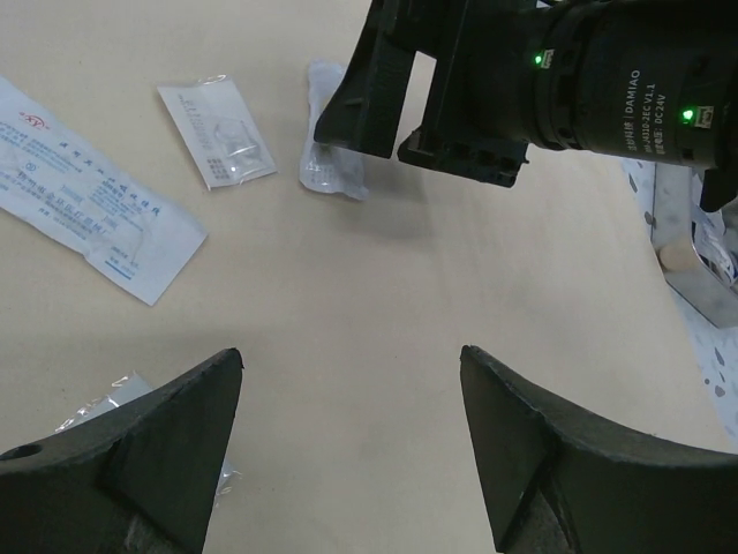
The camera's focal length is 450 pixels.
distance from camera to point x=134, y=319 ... 21cm
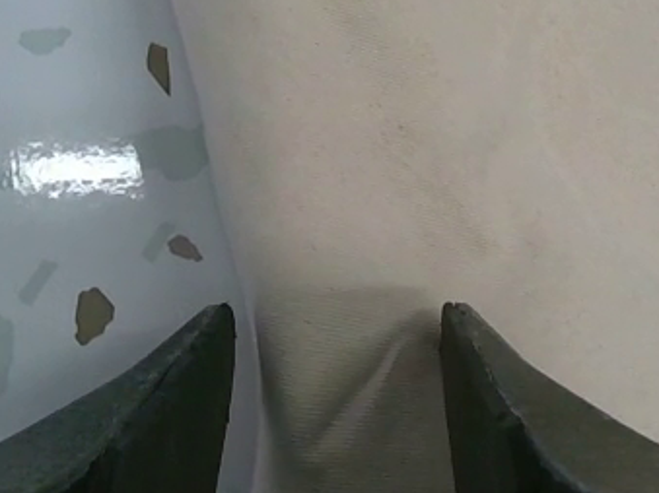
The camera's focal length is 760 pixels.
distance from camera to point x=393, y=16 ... 17cm
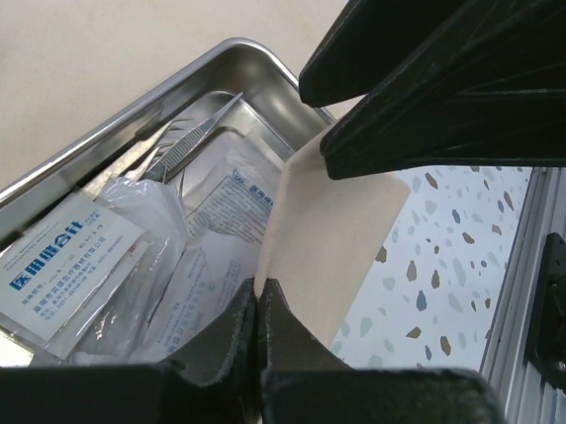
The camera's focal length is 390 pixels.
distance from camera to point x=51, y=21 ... 24cm
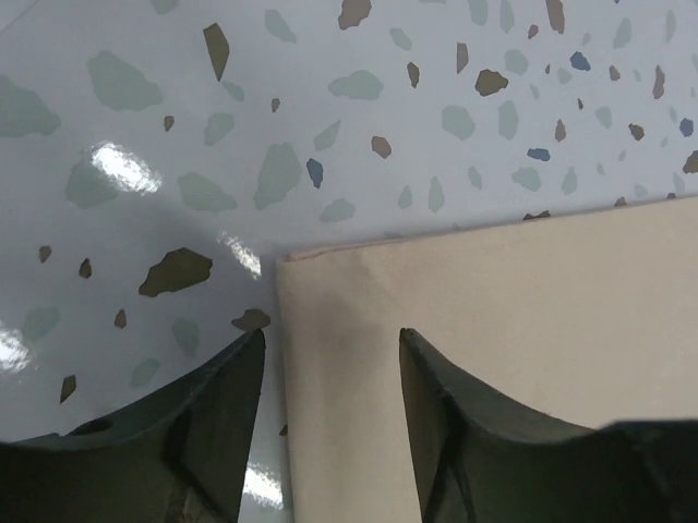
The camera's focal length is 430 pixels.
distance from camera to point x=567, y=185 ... 23cm
